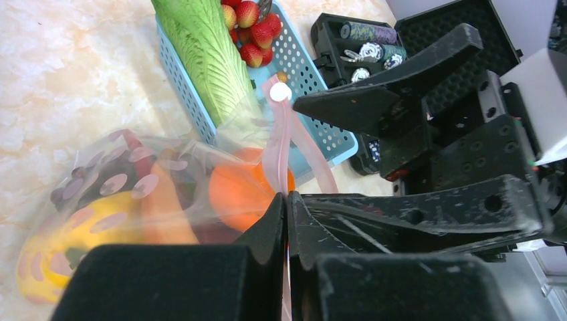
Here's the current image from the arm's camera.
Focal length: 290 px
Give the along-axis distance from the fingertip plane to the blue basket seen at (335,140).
25.1 cm ahead.

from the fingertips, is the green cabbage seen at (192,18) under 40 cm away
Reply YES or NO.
YES.

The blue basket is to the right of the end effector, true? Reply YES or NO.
YES.

